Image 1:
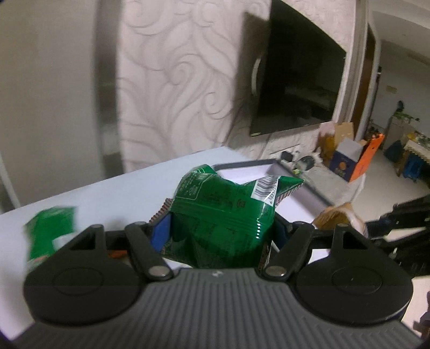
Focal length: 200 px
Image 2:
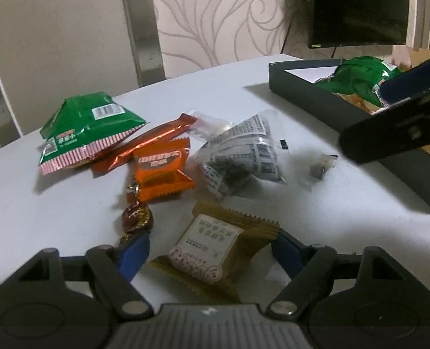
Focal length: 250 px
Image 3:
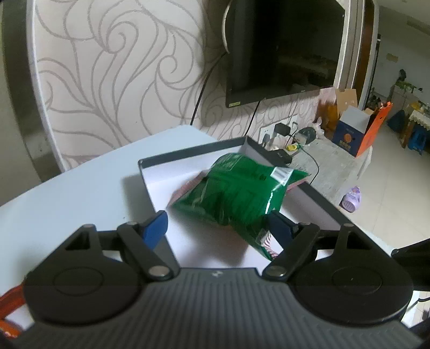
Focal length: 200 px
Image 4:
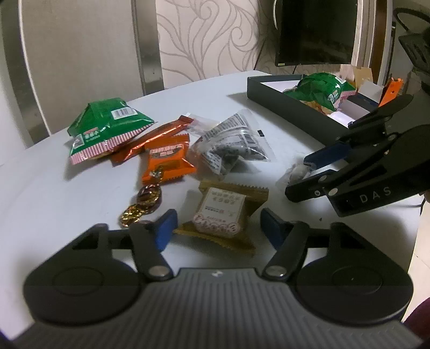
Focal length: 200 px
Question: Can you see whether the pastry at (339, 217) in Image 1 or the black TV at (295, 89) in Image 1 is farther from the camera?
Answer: the black TV

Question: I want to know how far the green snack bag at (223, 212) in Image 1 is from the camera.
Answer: 0.113 m

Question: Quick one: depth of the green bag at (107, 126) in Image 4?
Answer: 0.202 m

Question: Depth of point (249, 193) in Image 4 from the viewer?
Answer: 0.150 m

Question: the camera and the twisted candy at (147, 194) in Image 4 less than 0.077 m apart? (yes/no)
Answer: no

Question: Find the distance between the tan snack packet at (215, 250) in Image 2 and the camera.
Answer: 0.132 m

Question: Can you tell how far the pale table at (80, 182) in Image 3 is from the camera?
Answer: 0.254 m

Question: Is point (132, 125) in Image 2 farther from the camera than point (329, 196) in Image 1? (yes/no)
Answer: no

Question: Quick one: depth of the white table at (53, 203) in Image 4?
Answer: 0.170 m

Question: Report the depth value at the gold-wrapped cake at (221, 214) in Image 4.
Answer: 0.135 m

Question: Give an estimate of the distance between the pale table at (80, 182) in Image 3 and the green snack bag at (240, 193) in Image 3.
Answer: 0.247 m

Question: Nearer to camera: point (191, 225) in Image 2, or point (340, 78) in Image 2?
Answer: point (191, 225) in Image 2

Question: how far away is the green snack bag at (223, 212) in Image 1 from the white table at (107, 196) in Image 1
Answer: 0.309 m

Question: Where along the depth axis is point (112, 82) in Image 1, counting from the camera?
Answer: 0.354 m

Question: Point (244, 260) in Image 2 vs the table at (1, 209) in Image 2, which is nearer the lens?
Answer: point (244, 260) in Image 2

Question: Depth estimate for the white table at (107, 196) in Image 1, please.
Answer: 0.336 m

